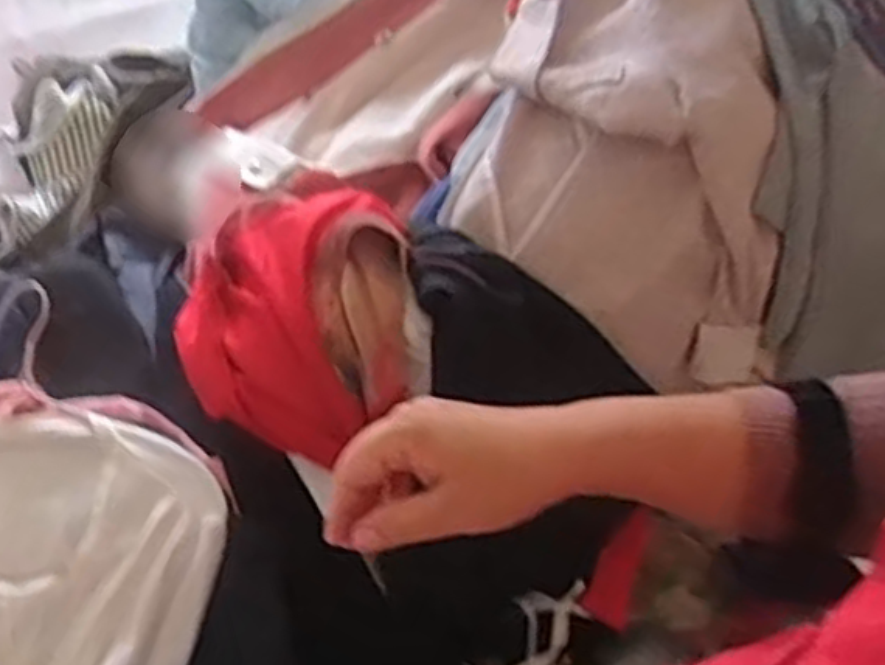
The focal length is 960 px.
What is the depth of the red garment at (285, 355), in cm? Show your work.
Edge pixels: (325, 190), (325, 470)
Actual size ≈ 24.1 cm
Apparent size = 470 - 190 = 280 px
Depth = focal length × actual size / apparent size = 960 × 24.1 / 280 = 82.6 cm
